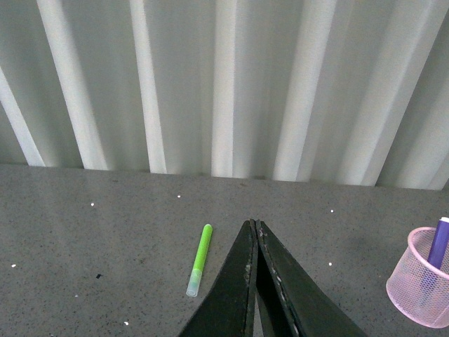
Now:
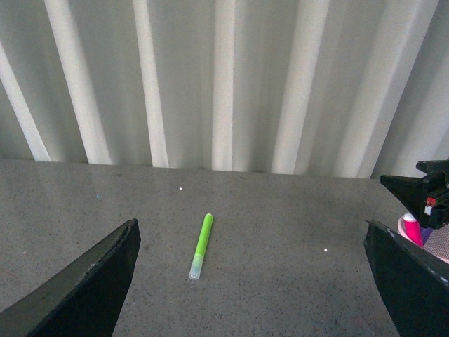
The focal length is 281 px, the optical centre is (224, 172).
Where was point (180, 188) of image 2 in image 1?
[178, 196]
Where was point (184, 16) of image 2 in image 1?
[183, 17]
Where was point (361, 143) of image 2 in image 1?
[367, 150]
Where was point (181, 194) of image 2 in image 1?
[179, 202]
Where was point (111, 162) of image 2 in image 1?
[108, 167]
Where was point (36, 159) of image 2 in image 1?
[29, 164]
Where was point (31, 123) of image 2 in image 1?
[24, 127]
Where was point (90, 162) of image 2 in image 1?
[85, 167]
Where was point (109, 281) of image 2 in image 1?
on the gripper
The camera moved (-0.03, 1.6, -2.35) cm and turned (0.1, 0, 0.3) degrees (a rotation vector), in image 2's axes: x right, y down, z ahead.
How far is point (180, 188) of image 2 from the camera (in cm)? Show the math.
In image 1: (178, 196)
Lens distortion: small
Without the rotation = (178, 196) rotated by (-0.1, 0, -0.3) degrees = (178, 197)
Parallax in y = 197 - 188 = 9 px, too small to triangulate
Depth: about 61.2 cm
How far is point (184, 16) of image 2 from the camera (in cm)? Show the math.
In image 1: (183, 17)
Lens distortion: small
Without the rotation = (183, 17) rotated by (-0.1, 0, -0.3) degrees = (182, 18)
Parallax in x = 182 - 184 = -2 px, too small to triangulate
Depth: about 52.3 cm
